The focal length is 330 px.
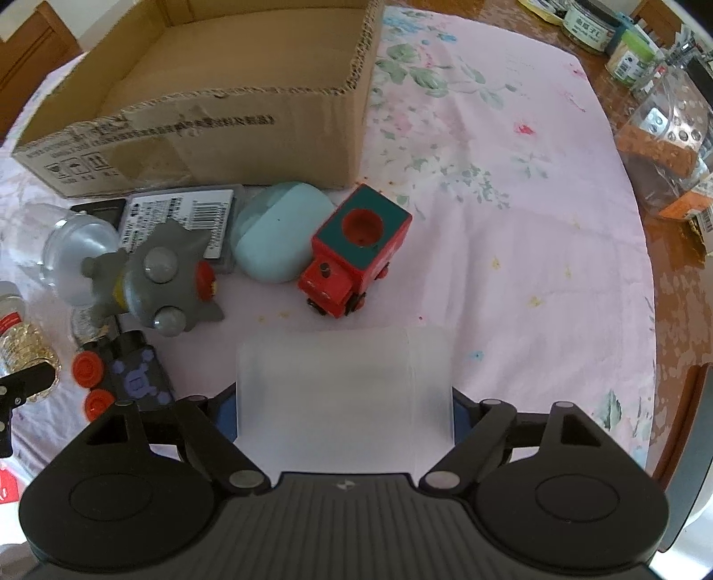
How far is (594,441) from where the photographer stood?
0.208 feet

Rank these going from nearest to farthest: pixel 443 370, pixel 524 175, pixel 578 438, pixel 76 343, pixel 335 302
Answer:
pixel 578 438, pixel 443 370, pixel 335 302, pixel 76 343, pixel 524 175

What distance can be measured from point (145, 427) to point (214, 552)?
54 mm

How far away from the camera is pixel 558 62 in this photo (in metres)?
0.231

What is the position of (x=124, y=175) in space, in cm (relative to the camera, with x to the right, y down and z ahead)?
(-14.3, -8.6, 16.9)

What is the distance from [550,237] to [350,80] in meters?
0.153

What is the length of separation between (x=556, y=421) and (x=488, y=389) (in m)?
0.091

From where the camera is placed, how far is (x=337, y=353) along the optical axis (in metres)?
0.121

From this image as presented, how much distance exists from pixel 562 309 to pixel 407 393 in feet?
0.406

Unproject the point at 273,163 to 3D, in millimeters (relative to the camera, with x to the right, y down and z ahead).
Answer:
(-37, -75, 161)

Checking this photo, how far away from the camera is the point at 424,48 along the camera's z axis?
0.227 metres

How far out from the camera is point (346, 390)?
4.66 inches

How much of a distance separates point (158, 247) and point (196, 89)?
0.517 feet

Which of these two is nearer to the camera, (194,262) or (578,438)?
(578,438)

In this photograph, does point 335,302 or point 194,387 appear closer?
point 335,302

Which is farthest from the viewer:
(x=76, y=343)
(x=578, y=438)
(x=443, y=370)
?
(x=76, y=343)

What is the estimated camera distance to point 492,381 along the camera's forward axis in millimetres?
161

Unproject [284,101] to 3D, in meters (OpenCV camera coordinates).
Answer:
(-0.025, -0.085, 0.116)

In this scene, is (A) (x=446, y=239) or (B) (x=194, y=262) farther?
(A) (x=446, y=239)

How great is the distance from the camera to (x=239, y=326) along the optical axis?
0.562ft

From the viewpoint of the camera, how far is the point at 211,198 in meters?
0.179

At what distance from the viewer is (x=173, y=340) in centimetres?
17.0

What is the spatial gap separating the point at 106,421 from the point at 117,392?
0.252 feet
